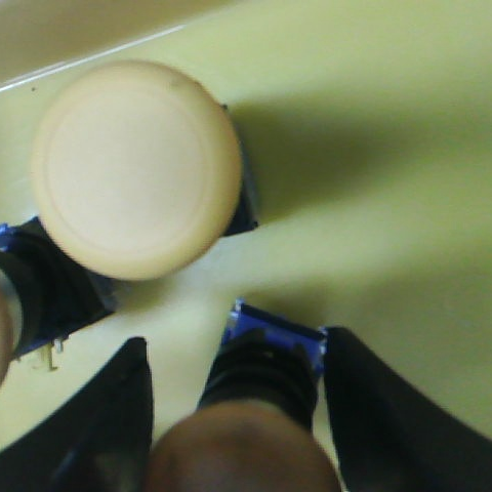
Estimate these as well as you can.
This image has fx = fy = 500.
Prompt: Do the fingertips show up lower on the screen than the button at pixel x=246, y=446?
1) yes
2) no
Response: 2

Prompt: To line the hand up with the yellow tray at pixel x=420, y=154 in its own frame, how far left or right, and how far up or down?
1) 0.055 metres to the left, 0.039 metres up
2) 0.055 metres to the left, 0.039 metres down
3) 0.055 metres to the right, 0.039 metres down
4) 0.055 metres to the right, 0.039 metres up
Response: 4

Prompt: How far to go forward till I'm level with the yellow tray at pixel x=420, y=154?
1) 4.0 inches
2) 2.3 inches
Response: 2

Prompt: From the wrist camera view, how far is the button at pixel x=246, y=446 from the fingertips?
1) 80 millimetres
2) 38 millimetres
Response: 2

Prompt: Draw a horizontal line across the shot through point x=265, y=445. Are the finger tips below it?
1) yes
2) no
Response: 2

